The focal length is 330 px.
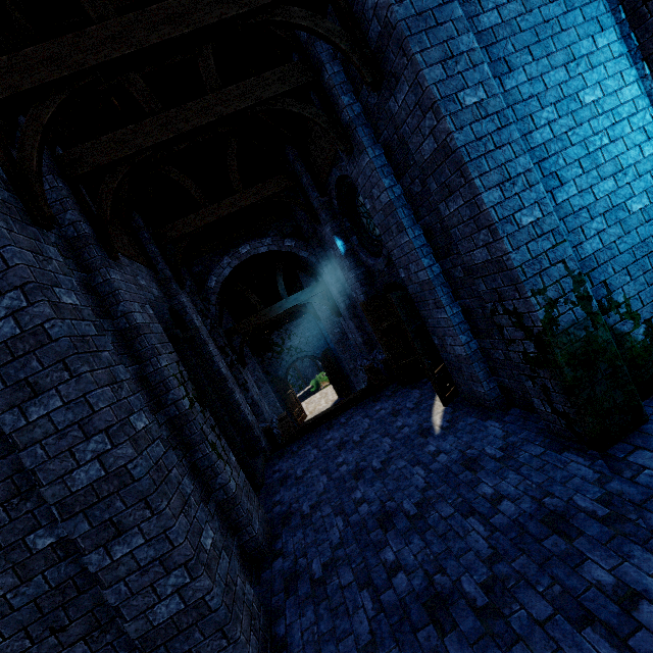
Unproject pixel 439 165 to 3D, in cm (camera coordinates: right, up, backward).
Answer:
(139, 198, -402)

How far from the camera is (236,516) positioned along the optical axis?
198 inches

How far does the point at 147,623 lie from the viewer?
3.07 m

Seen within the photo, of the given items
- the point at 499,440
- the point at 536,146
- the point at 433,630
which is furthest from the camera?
the point at 499,440

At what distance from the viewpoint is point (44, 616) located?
125 inches

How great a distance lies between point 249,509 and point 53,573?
2.59 metres

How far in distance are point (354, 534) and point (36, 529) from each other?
3697mm

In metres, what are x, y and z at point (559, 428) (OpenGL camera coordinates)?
(3.12, -1.36, -4.37)

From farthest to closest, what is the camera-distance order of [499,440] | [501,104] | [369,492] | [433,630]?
[369,492], [499,440], [501,104], [433,630]

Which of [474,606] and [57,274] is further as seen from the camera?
[57,274]

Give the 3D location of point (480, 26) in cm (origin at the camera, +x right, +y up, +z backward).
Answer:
(189, 369, -401)

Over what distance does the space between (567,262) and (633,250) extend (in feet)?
4.46

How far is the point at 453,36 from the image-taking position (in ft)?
11.9

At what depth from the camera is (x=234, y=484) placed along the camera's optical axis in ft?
17.1

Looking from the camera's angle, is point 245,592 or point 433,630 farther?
point 245,592

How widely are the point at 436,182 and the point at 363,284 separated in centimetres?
519

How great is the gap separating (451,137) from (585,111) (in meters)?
2.17

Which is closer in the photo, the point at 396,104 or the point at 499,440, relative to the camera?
the point at 396,104

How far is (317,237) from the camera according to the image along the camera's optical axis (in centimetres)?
1196

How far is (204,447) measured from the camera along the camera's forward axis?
4.97 m

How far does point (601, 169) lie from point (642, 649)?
494 centimetres

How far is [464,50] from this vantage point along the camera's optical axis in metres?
3.66

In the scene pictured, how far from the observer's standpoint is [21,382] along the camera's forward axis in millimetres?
2922
